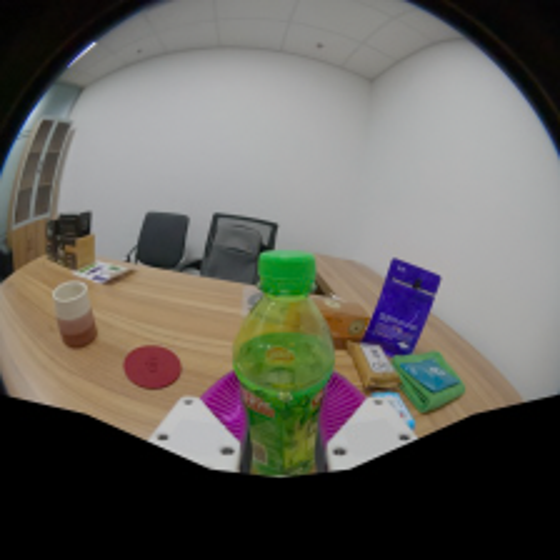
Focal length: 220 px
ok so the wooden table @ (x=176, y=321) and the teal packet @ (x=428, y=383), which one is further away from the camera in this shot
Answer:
the wooden table
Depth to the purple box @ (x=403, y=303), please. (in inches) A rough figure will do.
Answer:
15 in
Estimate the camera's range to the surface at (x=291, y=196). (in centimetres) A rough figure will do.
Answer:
157 cm
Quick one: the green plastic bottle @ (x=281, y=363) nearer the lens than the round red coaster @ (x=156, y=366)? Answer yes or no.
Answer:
yes
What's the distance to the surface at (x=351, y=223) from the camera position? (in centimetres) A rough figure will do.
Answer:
169 cm
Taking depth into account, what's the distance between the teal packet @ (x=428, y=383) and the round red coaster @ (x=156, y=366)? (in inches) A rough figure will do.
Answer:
16 in
